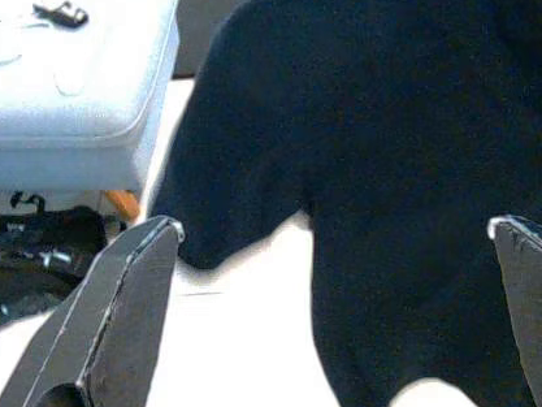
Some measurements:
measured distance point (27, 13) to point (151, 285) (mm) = 1046
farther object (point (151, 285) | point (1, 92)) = point (1, 92)
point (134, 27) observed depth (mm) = 935
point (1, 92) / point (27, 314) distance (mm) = 399
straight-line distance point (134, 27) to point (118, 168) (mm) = 264
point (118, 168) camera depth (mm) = 871
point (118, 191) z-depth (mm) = 967
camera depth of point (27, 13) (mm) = 976
